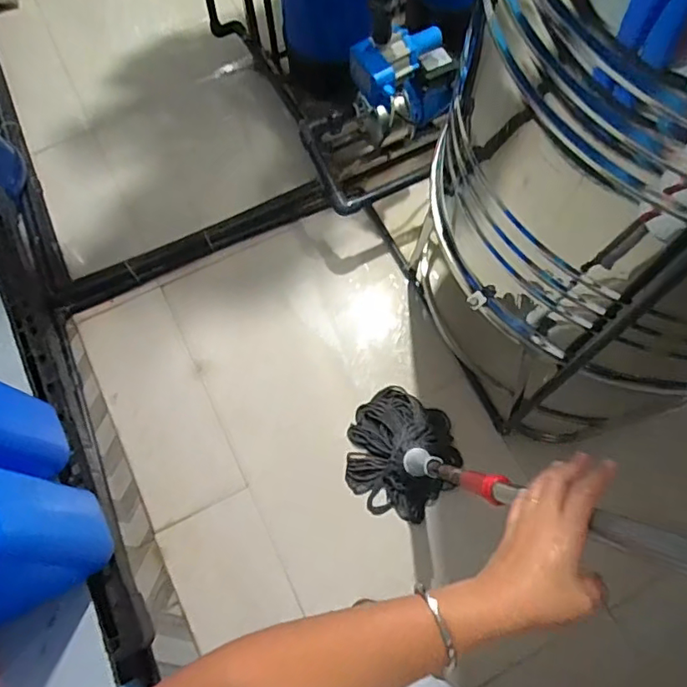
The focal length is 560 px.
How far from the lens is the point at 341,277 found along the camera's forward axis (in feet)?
4.876

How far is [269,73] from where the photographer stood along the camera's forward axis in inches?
68.12

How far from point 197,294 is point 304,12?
80.0cm

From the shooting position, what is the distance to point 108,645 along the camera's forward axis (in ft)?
3.571

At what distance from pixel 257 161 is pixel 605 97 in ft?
5.246

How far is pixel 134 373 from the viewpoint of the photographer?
58.16 inches

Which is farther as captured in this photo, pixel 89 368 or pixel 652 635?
pixel 89 368

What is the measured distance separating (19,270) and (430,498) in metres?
1.171

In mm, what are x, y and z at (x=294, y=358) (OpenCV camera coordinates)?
(-130, 41, 1484)

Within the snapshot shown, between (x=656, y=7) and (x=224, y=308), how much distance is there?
1168 millimetres

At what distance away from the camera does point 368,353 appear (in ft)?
4.743

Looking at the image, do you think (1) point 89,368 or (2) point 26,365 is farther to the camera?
(1) point 89,368

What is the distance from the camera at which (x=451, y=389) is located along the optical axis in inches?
57.72

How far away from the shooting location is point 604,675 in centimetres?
111.9

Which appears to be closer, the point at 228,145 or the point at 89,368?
the point at 89,368

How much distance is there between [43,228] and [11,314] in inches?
14.09

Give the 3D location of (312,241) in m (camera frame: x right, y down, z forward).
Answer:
(-0.087, -0.284, 1.551)

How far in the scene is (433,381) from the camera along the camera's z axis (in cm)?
148.7

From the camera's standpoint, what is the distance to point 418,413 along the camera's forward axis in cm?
133.9

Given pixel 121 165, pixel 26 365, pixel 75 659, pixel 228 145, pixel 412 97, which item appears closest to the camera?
pixel 75 659

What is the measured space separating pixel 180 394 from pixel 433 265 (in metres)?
0.735

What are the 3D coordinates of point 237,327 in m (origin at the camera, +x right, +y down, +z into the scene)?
(-0.283, -0.044, 1.498)

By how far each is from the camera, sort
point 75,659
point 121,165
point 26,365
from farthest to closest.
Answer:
point 121,165 > point 26,365 > point 75,659
